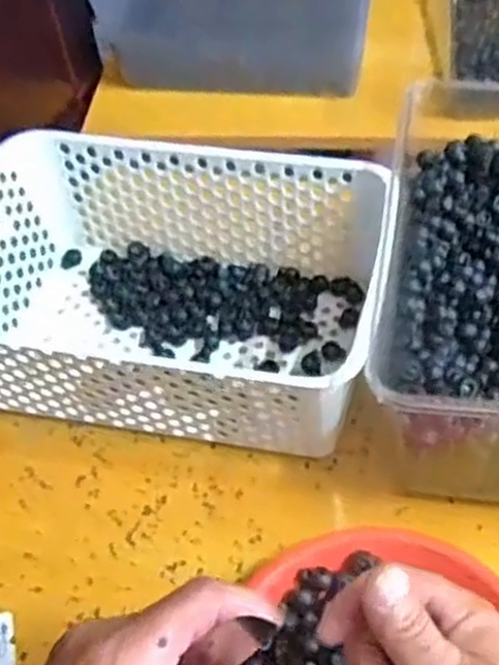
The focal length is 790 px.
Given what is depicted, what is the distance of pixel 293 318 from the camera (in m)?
0.629

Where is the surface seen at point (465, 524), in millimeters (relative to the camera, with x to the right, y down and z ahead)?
(145, 129, 513)

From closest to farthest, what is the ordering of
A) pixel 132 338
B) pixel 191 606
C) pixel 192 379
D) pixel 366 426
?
pixel 191 606
pixel 192 379
pixel 366 426
pixel 132 338

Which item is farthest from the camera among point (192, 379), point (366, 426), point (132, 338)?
point (132, 338)

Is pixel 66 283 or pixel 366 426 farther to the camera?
pixel 66 283

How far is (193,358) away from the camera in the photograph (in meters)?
0.616

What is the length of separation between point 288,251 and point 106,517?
253 mm

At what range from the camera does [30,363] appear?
0.532 meters

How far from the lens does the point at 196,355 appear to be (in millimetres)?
619

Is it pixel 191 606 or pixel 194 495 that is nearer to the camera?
pixel 191 606

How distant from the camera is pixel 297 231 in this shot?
0.634 meters

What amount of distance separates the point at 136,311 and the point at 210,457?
149 mm

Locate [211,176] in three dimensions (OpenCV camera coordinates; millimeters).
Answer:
(-28, -120, 623)

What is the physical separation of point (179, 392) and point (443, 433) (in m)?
0.173

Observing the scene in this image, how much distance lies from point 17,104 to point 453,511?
52.6cm

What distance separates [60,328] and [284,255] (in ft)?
0.626

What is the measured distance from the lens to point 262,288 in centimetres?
64.9

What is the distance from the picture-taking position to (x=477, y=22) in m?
0.874

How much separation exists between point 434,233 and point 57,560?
13.50 inches

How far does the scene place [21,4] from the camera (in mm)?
739

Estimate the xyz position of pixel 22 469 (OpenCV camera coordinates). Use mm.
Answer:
(-160, 98, 576)

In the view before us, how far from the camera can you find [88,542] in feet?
1.754

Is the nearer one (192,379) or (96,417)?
(192,379)
